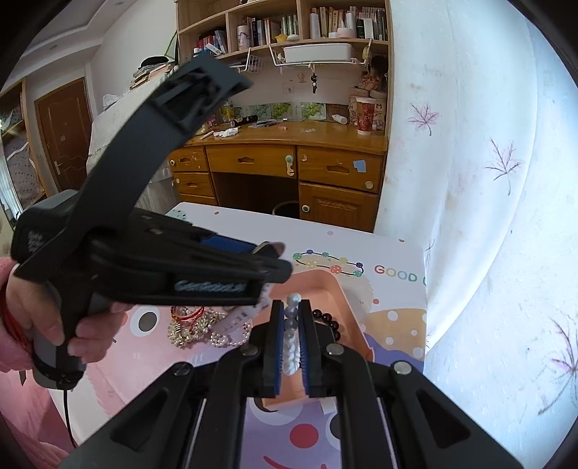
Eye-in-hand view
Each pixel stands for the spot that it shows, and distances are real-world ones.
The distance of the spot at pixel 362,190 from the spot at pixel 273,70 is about 97.4 centimetres.
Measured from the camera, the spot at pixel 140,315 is 32.3 centimetres away.
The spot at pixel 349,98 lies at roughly 91.4 centimetres from the camera.
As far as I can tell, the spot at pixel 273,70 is 103.0 centimetres from the camera.
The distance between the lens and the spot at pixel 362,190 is 80.8 centimetres.
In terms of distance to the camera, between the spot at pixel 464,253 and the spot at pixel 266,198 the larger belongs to the spot at pixel 266,198.
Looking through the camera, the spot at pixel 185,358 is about 27.0 centimetres away.
